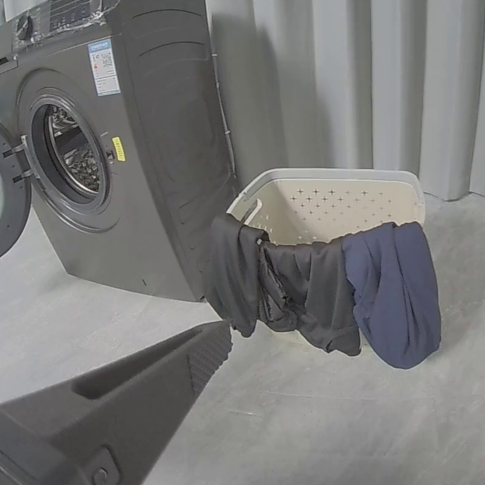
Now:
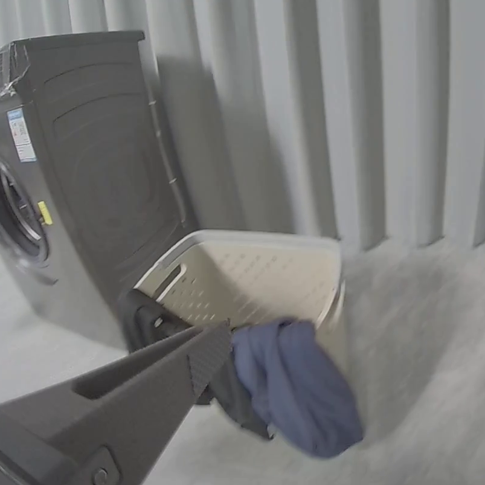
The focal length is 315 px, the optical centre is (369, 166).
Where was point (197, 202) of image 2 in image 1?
[241, 157]
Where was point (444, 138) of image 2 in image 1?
[477, 101]
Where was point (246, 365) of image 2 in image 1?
[359, 265]
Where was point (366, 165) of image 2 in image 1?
[408, 123]
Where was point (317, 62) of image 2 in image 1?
[368, 27]
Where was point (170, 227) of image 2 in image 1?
[224, 176]
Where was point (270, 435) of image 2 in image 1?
[358, 349]
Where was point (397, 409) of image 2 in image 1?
[455, 329]
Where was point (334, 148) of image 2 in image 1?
[379, 107]
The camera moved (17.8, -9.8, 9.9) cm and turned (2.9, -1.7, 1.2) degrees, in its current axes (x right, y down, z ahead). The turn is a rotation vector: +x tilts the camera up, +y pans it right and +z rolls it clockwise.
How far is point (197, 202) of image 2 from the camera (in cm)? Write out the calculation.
Match in image 1: (241, 157)
Lens distortion: too large to triangulate
Estimated depth: about 107.4 cm
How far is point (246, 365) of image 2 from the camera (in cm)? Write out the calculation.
Match in image 1: (359, 265)
Lens distortion: too large to triangulate
Estimated depth: about 38.6 cm
